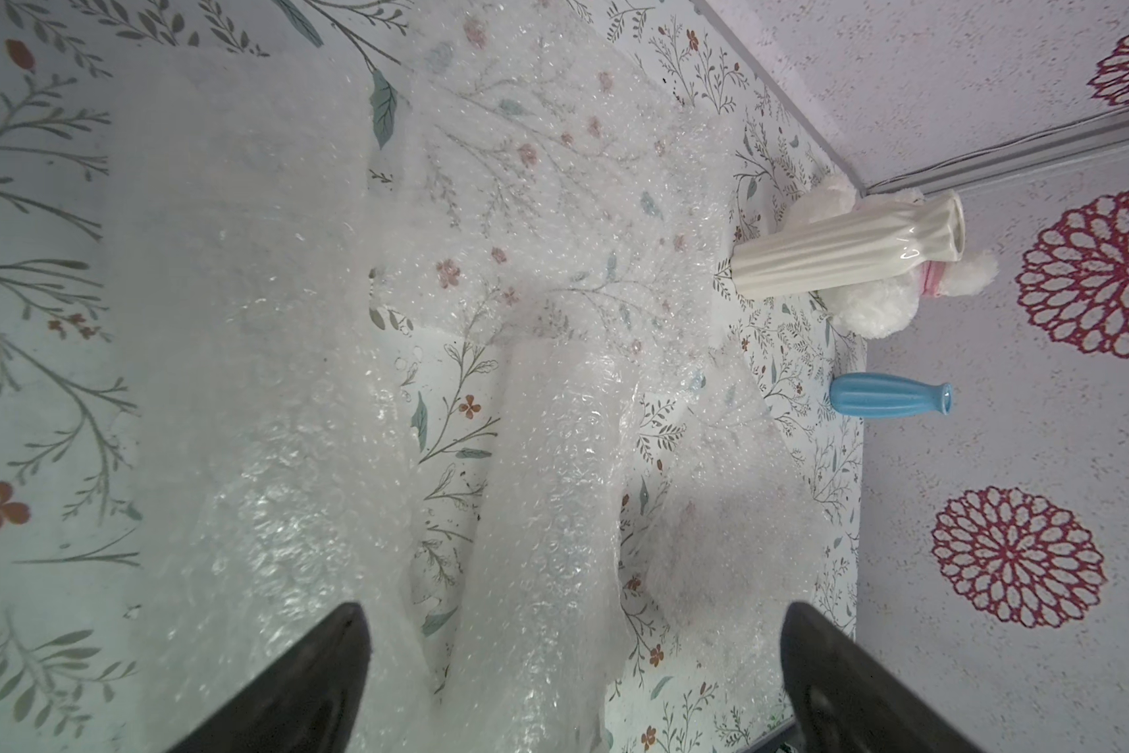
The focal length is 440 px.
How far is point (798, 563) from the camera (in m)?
0.537
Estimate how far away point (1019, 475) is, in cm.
62.2
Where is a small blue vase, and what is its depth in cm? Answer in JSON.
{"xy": [872, 396], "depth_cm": 59.0}
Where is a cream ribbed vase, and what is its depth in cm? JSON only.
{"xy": [868, 244], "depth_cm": 37.4}
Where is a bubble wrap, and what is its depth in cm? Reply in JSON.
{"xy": [556, 217], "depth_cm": 31.5}
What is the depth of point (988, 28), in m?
0.482
